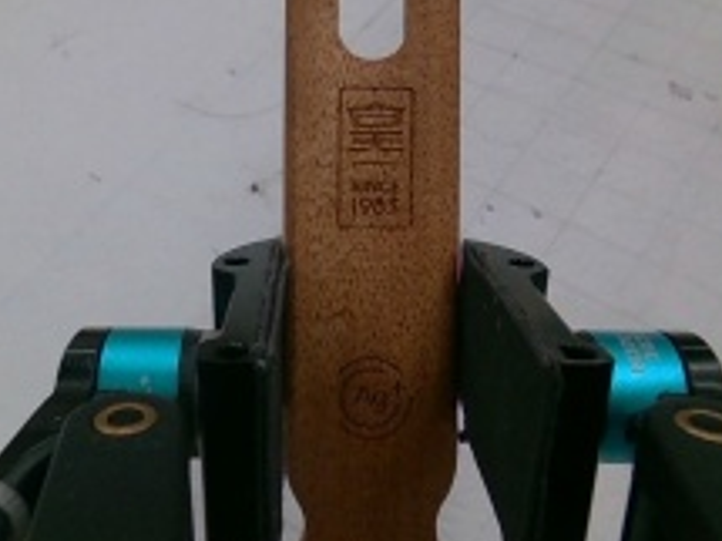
Prompt: What's the range from the camera to the spot at pixel (x=690, y=307)? [mm]
Response: 207

Prompt: Distance of the spot at pixel (x=179, y=159) from the lens? [mm]
Response: 245

Prompt: Which is the far one, the spot at pixel (x=219, y=404) or the spot at pixel (x=663, y=129)?
Response: spot at pixel (x=663, y=129)

Prompt: Give an estimate of the distance between the spot at pixel (x=78, y=267) and the spot at pixel (x=364, y=122). [mm]
Response: 156

Prompt: The spot at pixel (x=364, y=122) and the spot at pixel (x=203, y=193): which one is nearer to the camera?
Response: spot at pixel (x=364, y=122)

Prompt: Camera-to-spot at pixel (x=78, y=267) range? [mm]
Response: 222

